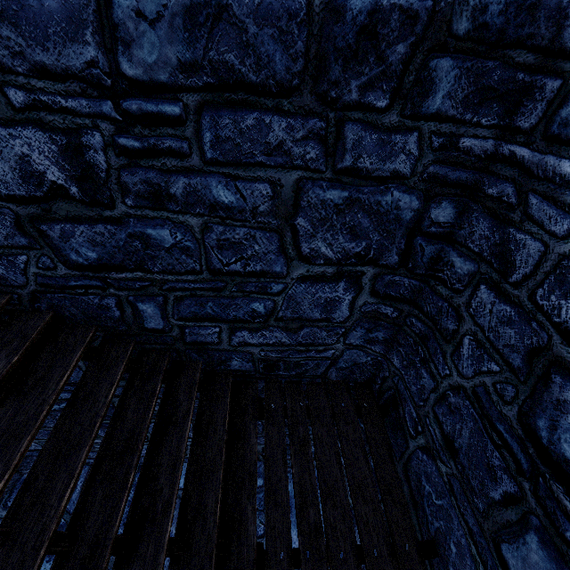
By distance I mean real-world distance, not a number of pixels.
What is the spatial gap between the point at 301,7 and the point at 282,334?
279cm

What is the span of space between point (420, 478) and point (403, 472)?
0.38 metres

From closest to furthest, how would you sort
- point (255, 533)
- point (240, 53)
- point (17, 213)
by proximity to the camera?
point (240, 53)
point (17, 213)
point (255, 533)

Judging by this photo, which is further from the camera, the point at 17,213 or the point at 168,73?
the point at 17,213

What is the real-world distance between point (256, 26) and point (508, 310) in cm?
244

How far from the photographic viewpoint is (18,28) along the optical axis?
62.4 inches

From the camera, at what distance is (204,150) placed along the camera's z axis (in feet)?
6.71

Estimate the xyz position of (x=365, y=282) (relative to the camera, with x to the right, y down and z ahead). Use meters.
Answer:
(0.83, -0.02, 2.94)

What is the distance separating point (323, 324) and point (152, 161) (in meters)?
2.32

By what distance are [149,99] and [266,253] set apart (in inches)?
55.0

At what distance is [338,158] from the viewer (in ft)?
7.01

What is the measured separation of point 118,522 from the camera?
2.06 meters

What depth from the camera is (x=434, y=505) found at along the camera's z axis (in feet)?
8.94

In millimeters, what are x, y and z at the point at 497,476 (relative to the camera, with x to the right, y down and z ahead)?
(1531, 1377, 2055)

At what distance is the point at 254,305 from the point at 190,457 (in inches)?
63.2

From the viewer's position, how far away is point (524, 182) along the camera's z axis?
194 centimetres

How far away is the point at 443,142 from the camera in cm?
210

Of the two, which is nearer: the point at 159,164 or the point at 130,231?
the point at 159,164

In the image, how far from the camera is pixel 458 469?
2.44 m

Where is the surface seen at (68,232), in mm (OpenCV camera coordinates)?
(-1812, -443, 2381)

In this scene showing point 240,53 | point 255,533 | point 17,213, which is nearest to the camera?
point 240,53

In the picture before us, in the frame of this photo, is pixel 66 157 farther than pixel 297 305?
No

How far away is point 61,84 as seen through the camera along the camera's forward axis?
1754 mm
